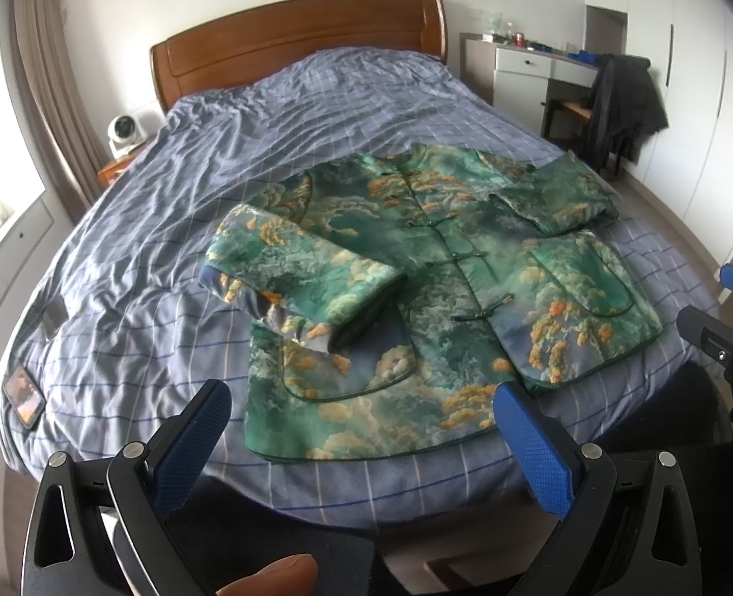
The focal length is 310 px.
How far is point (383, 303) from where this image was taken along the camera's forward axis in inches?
14.00

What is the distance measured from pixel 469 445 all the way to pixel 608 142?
2089mm

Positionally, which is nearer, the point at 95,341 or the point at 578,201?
the point at 95,341

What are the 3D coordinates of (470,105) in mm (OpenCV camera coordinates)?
(407, -741, 1013)

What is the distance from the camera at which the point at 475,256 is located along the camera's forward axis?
1.333 feet

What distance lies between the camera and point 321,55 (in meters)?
1.27

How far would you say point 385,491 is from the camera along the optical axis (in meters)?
0.27

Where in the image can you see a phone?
(23, 397)

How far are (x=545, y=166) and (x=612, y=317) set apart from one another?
1.168ft

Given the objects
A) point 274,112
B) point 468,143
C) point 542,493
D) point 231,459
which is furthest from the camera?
point 274,112

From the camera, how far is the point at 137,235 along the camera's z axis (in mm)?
556

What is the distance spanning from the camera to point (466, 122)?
87.6 centimetres

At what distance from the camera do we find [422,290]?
1.228ft

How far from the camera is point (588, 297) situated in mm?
307

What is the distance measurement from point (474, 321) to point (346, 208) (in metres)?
0.29

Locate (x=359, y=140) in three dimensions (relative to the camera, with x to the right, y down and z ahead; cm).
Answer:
(-1.8, -41.9, 77.3)

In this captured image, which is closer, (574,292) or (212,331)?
(574,292)

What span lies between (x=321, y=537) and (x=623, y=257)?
0.60 m
